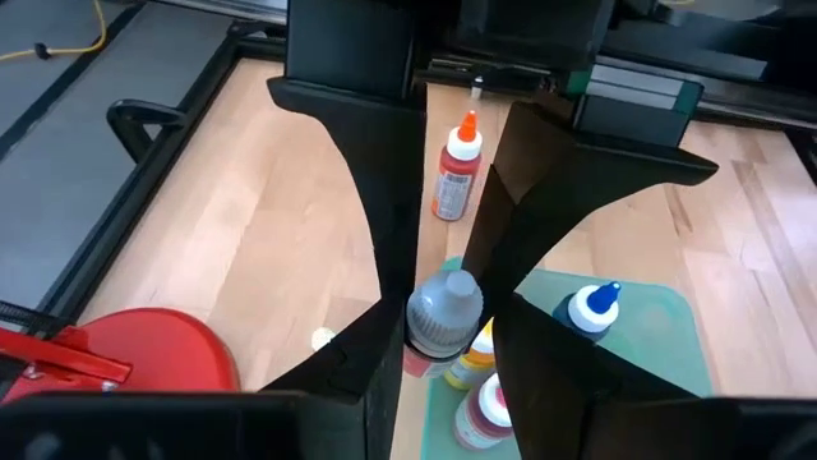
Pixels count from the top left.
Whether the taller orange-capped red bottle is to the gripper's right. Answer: yes
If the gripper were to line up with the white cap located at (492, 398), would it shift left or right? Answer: Hmm, right.
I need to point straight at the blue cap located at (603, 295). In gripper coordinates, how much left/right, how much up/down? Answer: Move the gripper 10.6 cm to the right and 6.6 cm down.
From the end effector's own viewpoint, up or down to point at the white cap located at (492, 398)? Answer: Down, as the camera sees it.
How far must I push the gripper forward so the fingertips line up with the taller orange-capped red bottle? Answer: That'd be 25.0 cm.
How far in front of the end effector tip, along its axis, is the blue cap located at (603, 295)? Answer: 12.8 cm or so.
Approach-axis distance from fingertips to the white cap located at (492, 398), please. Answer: It's 8.4 cm.
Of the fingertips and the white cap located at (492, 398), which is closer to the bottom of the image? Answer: The white cap located at (492, 398) is closer to the bottom edge than the fingertips.
